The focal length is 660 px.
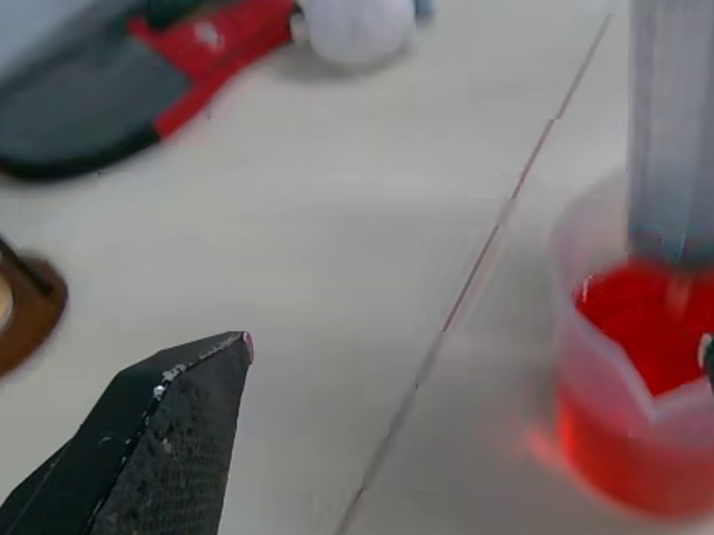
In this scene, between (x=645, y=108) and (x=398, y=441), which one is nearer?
(x=645, y=108)

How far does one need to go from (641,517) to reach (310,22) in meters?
0.39

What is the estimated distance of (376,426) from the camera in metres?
0.29

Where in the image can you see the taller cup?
(680, 404)

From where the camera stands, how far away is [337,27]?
47.2cm

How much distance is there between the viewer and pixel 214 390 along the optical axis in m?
0.09

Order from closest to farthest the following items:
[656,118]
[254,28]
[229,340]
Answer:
[229,340] → [656,118] → [254,28]

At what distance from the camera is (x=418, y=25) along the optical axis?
0.53 m

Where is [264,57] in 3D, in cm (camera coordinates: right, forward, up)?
(-7.3, 54.4, 16.9)

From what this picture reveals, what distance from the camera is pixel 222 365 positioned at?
9.0 cm

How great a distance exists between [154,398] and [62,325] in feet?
1.16

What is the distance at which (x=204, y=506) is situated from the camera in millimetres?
80

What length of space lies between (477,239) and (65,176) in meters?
0.30

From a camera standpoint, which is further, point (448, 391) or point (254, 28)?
point (254, 28)

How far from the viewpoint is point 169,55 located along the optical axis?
0.55m

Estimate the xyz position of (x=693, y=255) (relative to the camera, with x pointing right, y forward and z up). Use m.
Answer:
(0.096, 0.178, 0.004)

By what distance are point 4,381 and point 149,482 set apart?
353mm

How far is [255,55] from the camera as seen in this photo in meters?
0.54
